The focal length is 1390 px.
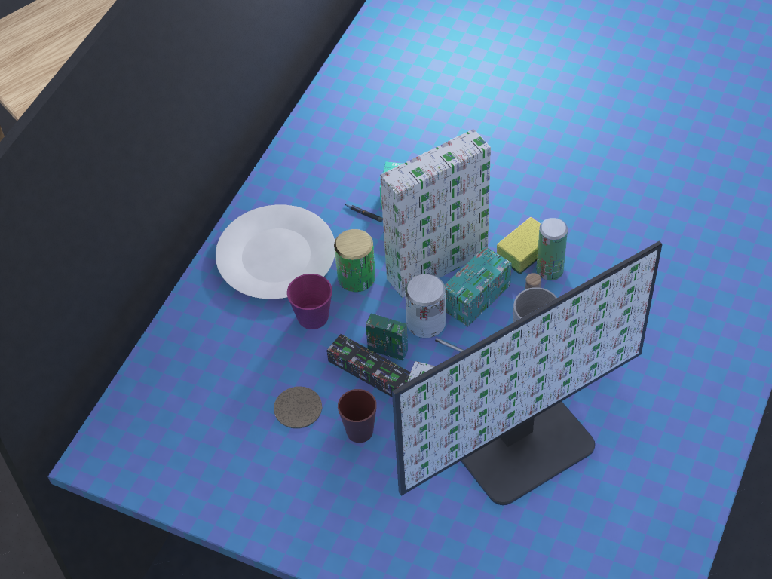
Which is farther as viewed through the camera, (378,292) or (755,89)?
(755,89)

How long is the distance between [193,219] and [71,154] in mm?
543

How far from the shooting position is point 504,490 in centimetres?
240.9

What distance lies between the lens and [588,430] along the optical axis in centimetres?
248.6

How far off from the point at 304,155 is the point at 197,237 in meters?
0.28

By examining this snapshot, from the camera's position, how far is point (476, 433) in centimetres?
232.9

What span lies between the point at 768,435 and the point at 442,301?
120.0cm

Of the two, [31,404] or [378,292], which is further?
[378,292]

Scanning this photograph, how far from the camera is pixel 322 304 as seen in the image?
2.66m

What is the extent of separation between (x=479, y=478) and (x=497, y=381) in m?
0.26

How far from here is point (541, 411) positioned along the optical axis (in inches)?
94.98

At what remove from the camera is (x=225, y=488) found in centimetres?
244.4

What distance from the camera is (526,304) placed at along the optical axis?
8.442 feet

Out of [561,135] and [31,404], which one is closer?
[31,404]

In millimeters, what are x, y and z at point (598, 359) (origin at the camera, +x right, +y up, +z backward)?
(368, -122, -2398)

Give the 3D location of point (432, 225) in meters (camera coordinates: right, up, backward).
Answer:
(0.086, 0.119, -2.562)

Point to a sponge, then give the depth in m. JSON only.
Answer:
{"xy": [521, 246], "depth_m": 2.692}

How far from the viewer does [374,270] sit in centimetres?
267.8
